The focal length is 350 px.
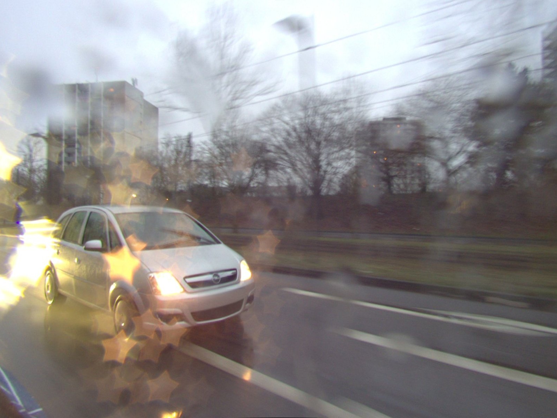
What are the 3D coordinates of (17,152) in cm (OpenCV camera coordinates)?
(-1773, -373, 2380)

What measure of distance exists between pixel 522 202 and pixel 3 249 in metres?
33.8

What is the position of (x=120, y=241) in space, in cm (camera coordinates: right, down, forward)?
(-222, 44, 492)

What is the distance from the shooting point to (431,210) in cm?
3072

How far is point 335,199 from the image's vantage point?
39.2 meters

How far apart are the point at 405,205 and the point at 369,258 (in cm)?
2603

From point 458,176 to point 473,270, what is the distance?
76.0ft

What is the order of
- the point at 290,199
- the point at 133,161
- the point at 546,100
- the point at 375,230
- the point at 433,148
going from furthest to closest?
the point at 133,161 → the point at 290,199 → the point at 375,230 → the point at 433,148 → the point at 546,100

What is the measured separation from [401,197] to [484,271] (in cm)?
2919

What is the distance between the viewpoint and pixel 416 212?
31.3 meters

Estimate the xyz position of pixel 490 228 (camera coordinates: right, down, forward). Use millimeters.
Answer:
(15601, 1380, 25313)

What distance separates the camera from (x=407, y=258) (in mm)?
9432

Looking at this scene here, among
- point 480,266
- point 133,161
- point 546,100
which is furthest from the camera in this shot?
point 133,161

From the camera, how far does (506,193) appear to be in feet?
96.8

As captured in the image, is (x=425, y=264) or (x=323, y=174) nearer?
(x=425, y=264)

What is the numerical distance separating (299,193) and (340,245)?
1307 inches

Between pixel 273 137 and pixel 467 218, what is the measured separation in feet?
61.8

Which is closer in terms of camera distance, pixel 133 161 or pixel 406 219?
pixel 406 219

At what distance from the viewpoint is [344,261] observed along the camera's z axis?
895cm

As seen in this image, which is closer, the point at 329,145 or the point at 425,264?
the point at 425,264

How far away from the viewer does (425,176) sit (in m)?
35.1

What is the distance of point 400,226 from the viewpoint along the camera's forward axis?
97.1 feet

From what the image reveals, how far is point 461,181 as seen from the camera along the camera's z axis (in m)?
27.9
